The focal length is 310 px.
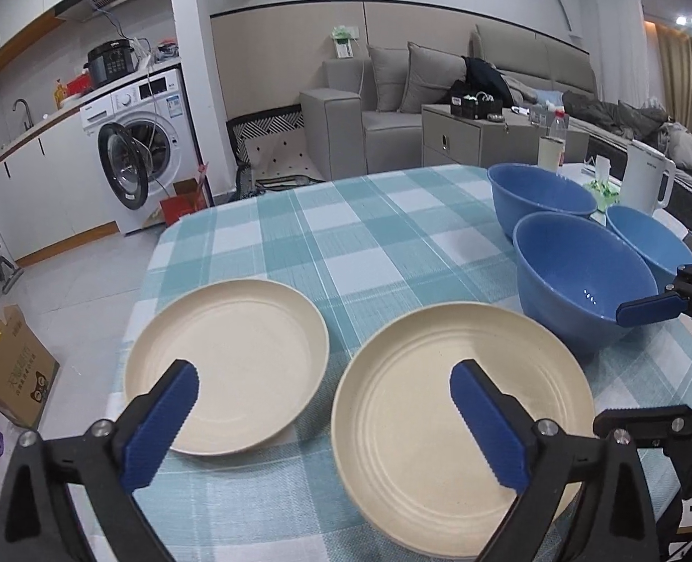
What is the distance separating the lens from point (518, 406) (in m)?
0.08

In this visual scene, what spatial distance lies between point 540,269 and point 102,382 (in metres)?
1.15

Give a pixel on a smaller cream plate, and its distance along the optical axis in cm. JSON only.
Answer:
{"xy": [225, 366], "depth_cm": 26.3}

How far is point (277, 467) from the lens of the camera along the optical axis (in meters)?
0.19

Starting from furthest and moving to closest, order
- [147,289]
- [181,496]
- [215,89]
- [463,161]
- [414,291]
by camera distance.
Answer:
1. [215,89]
2. [463,161]
3. [147,289]
4. [414,291]
5. [181,496]

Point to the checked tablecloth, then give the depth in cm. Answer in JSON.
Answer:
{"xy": [352, 251], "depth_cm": 40.0}

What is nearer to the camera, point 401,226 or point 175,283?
point 175,283

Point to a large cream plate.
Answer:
[458, 424]

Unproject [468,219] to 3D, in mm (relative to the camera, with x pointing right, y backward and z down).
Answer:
(192, -448, -94)

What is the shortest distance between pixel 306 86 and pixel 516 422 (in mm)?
2213

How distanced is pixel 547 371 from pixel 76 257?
220.6 centimetres

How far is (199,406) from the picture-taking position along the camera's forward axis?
230mm

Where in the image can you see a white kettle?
(643,180)

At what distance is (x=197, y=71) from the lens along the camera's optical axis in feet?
3.76

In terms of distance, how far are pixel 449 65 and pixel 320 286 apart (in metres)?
1.83

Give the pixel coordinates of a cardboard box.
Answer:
(9, 370)

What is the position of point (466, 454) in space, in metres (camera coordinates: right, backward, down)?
(0.089, -0.186, 0.126)

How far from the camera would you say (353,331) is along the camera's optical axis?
294mm

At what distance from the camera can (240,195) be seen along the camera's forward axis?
1684 millimetres

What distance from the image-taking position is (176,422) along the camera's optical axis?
0.273 feet

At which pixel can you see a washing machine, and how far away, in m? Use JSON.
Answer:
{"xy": [141, 160], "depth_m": 1.057}

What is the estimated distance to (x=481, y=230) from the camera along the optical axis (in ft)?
1.38

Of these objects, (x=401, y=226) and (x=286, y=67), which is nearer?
(x=401, y=226)
